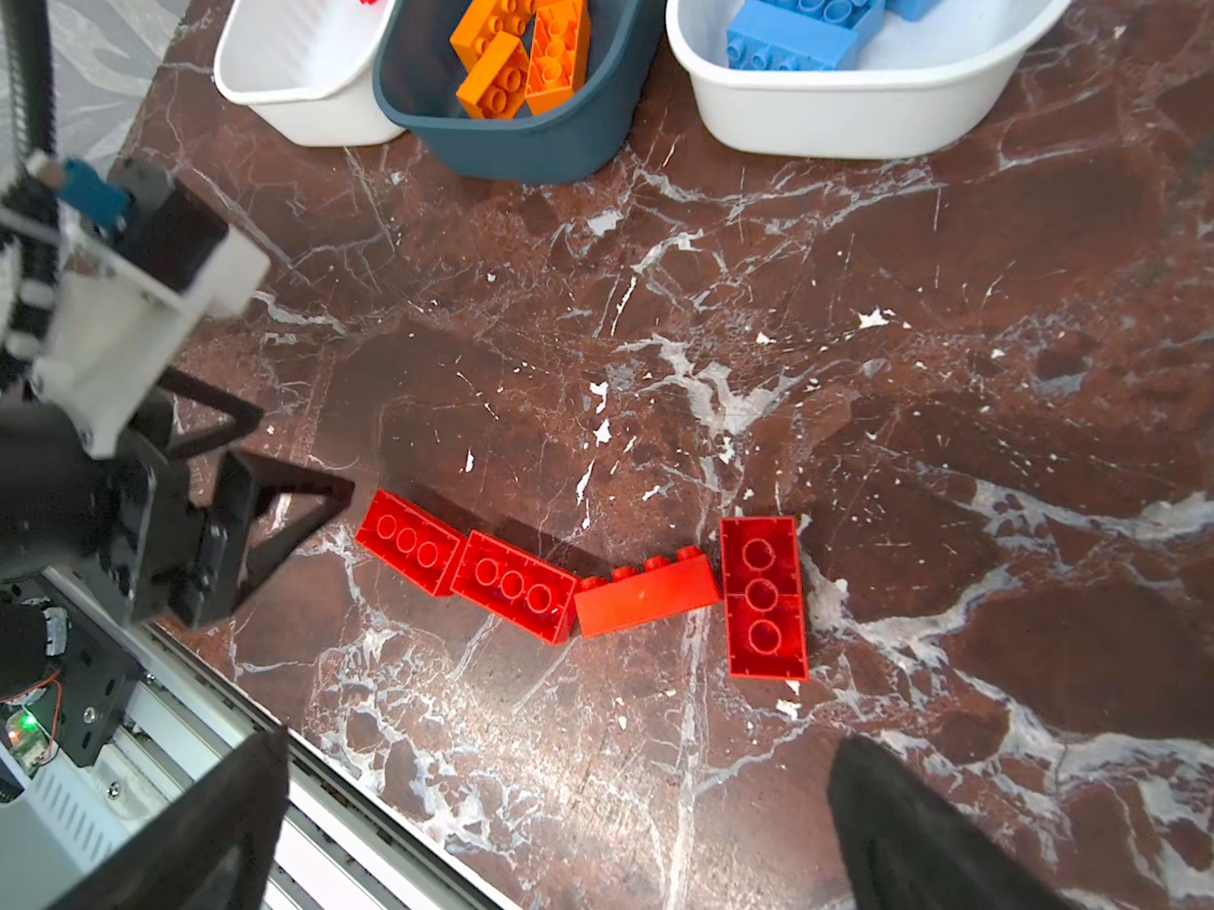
Prompt: To help a person at the camera spot the red lego at 764,605, should I tell them it's right or left of the orange brick at 502,4?
[A] right [B] left
Response: A

Prompt: Reading the image from its top edge downward, does the orange brick at 502,4 come after the red lego at 764,605?
[A] no [B] yes
Response: A

Prompt: Reading this photo right to left, which comes first, the orange brick at 502,4 or the red lego at 764,605?
[A] the orange brick [B] the red lego
Response: B

Prompt: Suppose a sheet of paper hides the photo's left half. Would most of the white tub at 928,79 be hidden?
[A] yes [B] no
Response: B

